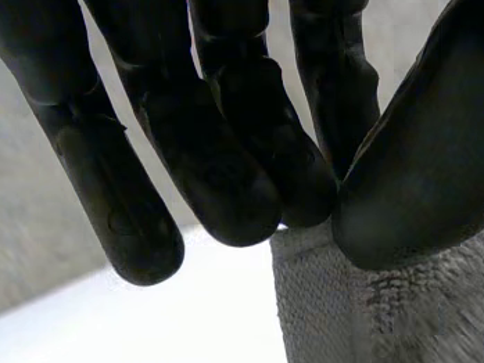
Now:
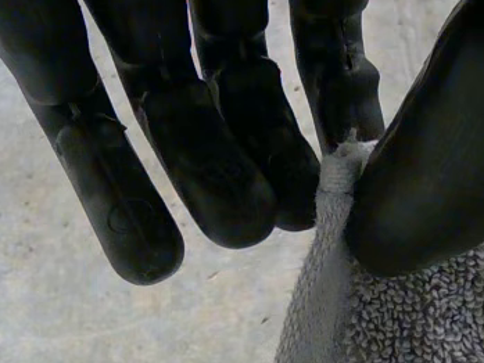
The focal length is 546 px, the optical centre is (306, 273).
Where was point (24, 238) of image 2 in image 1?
out of view
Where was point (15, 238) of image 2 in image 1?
out of view
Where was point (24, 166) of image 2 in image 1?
out of view
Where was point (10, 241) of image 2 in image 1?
out of view
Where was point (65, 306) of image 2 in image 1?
out of view
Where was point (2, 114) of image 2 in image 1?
out of view
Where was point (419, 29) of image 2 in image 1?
out of view
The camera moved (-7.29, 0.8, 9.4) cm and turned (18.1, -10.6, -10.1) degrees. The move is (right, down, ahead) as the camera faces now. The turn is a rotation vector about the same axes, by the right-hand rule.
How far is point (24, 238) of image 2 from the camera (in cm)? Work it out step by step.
In image 1: out of view, so can't triangulate
Depth: about 46.6 cm
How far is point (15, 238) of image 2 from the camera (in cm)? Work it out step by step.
In image 1: out of view, so can't triangulate
Depth: about 46.4 cm
